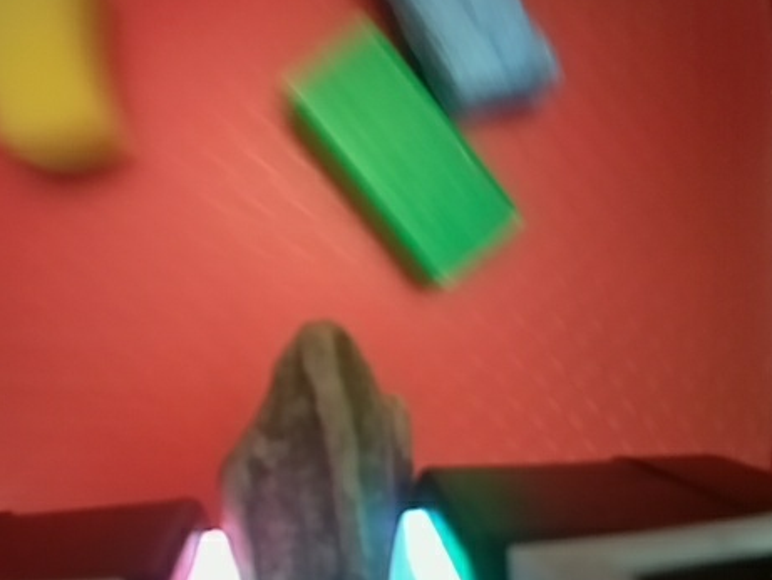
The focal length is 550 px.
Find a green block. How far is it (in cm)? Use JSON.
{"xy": [369, 119], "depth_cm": 13.3}
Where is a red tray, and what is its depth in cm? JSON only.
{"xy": [30, 339], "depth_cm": 14.7}
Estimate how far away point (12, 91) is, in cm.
11.9
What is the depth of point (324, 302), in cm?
15.0
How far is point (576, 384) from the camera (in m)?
0.156
